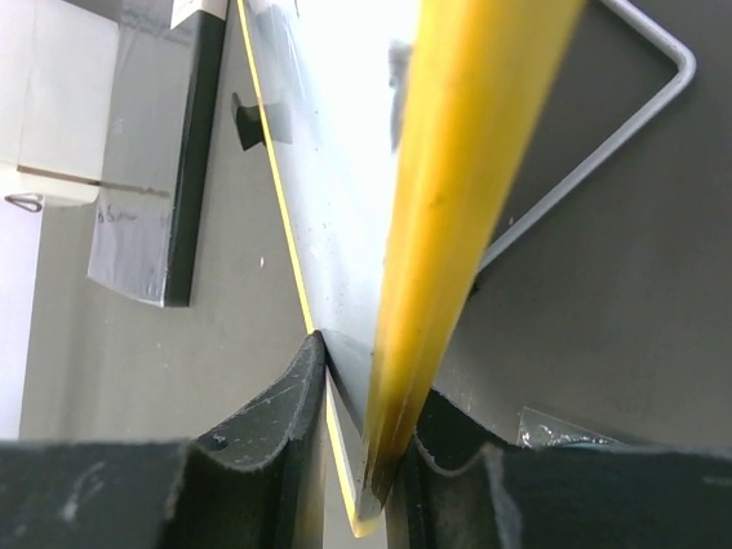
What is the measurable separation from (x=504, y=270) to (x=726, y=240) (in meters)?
0.072

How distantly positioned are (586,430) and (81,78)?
58.5 cm

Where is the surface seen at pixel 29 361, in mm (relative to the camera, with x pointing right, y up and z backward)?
(-505, -130, -757)

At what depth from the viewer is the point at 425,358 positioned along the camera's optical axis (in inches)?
2.90

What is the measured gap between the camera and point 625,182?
6.42 inches

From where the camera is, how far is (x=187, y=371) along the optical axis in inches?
14.82

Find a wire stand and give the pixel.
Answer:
(604, 153)

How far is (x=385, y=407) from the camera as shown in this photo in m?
0.083

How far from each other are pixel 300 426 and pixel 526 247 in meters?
0.132

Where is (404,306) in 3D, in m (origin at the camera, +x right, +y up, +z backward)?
(0.005, -0.004, -0.067)

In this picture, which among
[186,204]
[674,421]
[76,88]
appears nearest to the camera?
[674,421]

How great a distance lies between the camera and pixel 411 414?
81mm

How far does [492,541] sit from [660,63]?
0.172 m

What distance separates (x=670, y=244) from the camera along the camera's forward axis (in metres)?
0.152

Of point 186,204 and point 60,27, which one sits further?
point 60,27

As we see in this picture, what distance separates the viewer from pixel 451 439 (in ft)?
0.253

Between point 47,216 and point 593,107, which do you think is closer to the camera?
point 593,107

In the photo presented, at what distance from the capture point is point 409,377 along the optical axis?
0.251ft
